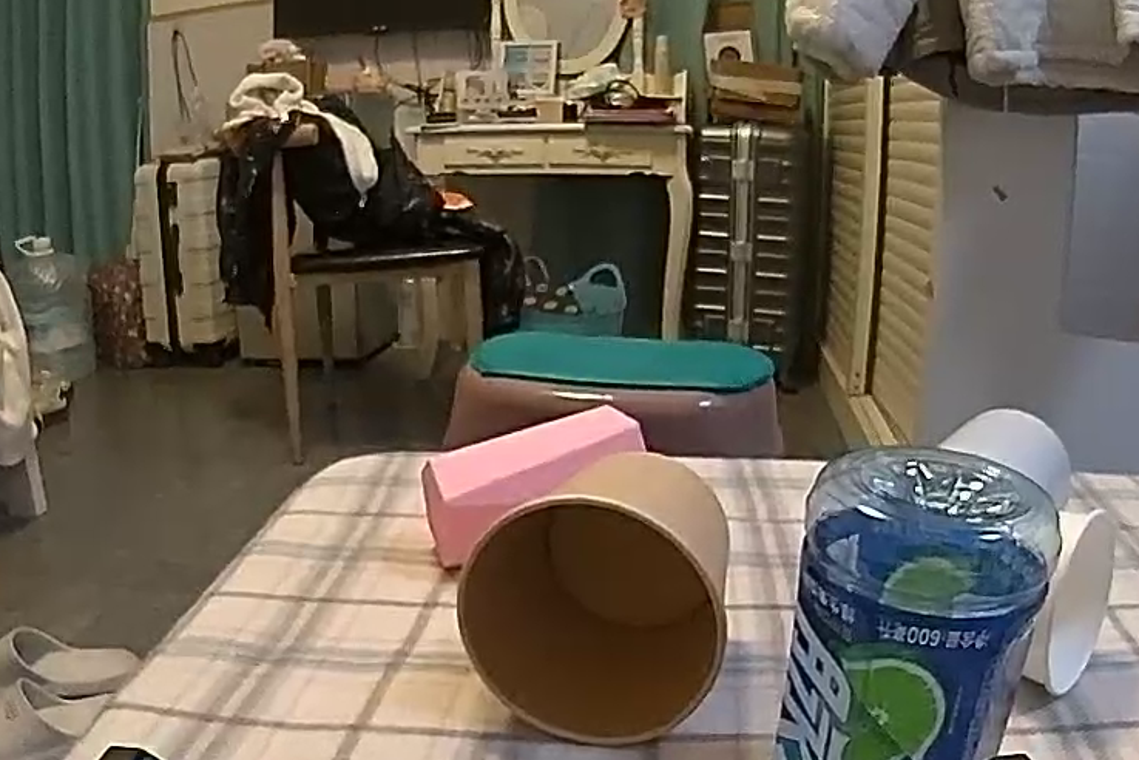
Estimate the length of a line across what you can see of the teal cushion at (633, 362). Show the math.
True size ≈ 31.2 cm
Endpoints: (473, 353), (773, 370)
Size in pixels = √((773 - 473)² + (370 - 353)²) = 300 px
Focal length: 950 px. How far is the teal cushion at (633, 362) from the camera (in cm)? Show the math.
Distance = focal length × true size / size in pixels = 950 × 31.2 / 300 = 98.8 cm
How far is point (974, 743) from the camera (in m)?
0.236
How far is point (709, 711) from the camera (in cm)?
33.2
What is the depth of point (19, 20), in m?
2.876
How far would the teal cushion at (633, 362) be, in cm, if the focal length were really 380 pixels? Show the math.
Distance = focal length × true size / size in pixels = 380 × 31.2 / 300 = 39.5 cm
